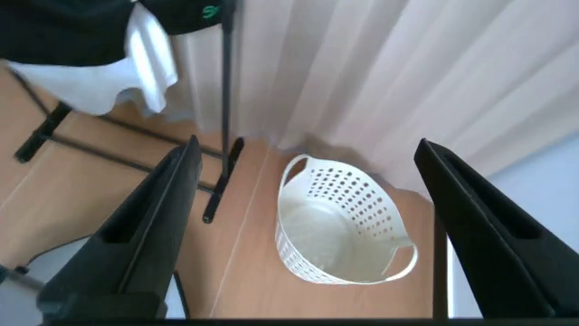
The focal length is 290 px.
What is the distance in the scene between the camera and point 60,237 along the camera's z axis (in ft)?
3.38

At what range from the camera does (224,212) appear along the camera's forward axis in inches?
46.36

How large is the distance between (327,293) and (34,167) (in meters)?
1.23

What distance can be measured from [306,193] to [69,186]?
2.998ft

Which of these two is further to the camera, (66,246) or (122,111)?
(122,111)

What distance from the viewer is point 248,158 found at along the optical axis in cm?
129.3

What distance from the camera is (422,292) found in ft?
4.02

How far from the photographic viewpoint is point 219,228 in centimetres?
114.9

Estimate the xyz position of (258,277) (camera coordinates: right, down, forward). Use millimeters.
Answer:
(-111, 437, 1108)

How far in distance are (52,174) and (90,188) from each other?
15.5 cm

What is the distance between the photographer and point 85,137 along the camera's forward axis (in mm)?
1163

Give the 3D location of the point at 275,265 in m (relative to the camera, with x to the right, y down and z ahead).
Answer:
(-0.047, 0.402, 1.137)

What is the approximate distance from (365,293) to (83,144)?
1280 millimetres

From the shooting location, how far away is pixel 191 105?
1.30 meters

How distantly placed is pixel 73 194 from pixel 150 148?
1.046 feet

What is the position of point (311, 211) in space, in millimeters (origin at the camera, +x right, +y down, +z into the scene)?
(102, 204, 1228)

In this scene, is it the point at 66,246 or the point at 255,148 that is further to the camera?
the point at 255,148

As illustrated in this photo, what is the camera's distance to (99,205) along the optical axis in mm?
1091

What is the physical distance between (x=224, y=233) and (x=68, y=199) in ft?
1.95

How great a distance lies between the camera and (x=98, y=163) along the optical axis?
1151 millimetres
